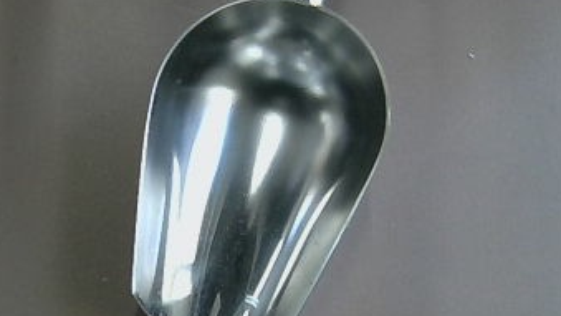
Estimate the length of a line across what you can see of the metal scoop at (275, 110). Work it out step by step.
Actual span ≈ 9.6 cm
Endpoints: (150, 91), (386, 127)
Apparent span = √((386 - 150)² + (127 - 91)²) = 239 px
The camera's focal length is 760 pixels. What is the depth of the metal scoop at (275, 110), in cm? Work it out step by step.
Distance = focal length × actual span / apparent span = 760 × 9.6 / 239 = 30.5 cm
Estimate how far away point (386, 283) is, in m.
0.339
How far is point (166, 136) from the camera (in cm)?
31.6
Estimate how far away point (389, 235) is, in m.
0.342
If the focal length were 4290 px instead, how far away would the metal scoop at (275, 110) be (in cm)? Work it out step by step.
Distance = focal length × actual span / apparent span = 4290 × 9.6 / 239 = 172.3 cm
